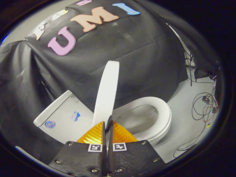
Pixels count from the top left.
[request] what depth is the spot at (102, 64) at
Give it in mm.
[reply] 655 mm
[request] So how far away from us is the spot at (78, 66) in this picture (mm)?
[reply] 655 mm
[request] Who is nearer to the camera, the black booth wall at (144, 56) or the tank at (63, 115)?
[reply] The tank
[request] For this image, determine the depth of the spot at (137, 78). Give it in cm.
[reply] 70 cm
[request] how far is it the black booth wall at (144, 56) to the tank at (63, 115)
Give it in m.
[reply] 0.75 m
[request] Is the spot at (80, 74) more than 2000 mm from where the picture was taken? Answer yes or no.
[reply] No
